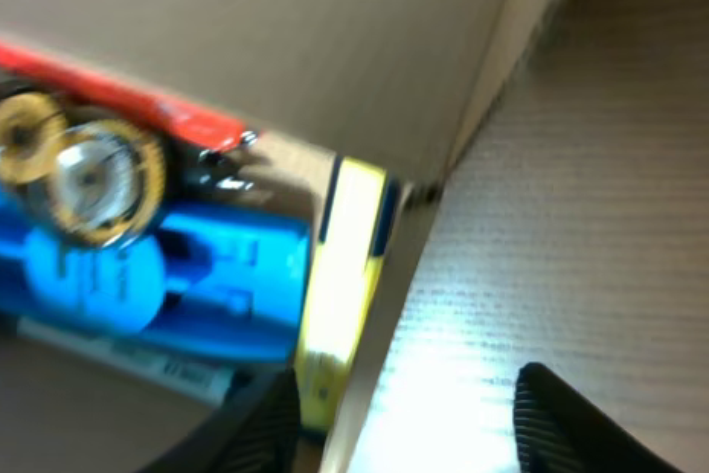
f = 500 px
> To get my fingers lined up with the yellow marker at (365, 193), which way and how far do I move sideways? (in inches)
0.5 in left or so.
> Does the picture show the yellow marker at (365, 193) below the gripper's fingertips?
No.
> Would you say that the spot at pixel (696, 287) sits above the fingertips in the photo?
Yes.
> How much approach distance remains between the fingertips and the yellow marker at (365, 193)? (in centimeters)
Close to 7.5 cm.
